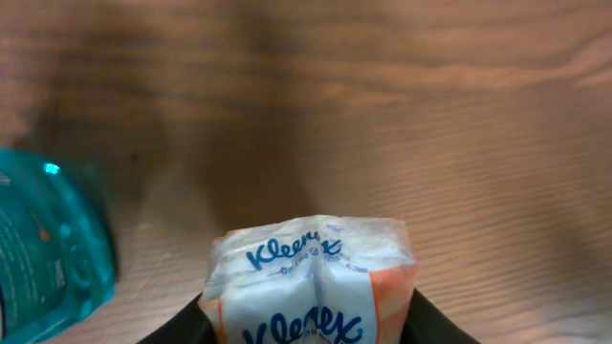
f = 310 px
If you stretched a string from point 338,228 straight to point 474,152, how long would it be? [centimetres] The distance is about 16.7 cm.
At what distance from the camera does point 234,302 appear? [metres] Roughly 0.062 m.
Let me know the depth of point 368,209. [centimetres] 18.2 cm from the camera.
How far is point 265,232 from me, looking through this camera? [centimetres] Somewhere near 7.2 cm.
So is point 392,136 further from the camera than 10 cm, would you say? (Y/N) Y
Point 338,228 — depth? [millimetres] I'd say 72 mm.
